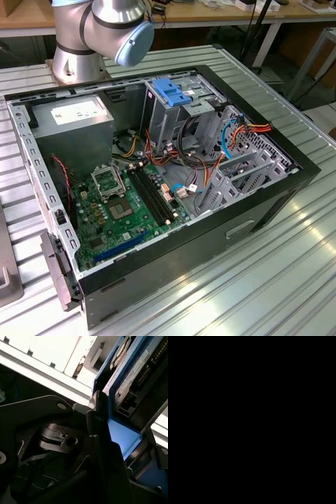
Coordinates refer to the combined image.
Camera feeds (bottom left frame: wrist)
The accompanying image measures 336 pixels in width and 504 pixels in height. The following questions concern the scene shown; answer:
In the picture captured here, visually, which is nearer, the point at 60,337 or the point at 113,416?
the point at 113,416

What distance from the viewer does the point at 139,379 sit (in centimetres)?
12.8

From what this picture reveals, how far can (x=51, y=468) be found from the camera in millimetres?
1539

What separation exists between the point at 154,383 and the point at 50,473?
1.521 metres

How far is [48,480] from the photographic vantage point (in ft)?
5.270

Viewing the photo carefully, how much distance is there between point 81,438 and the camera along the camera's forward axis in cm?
11.2

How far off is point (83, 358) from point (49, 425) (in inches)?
10.82

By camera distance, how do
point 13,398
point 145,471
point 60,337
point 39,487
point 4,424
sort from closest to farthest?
point 4,424
point 145,471
point 60,337
point 13,398
point 39,487

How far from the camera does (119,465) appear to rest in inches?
3.43

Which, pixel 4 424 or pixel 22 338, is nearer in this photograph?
pixel 4 424

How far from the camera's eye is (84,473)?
3.38 inches

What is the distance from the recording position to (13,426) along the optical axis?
8.6 centimetres

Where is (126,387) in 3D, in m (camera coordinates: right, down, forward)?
(0.026, -0.020, 0.135)

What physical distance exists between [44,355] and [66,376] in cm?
4.7

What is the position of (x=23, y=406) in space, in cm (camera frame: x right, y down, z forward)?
(-2.7, -0.6, 9.9)

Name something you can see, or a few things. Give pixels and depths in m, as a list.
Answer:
- disk (142, 363): 0.128 m

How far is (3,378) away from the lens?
129.0 centimetres
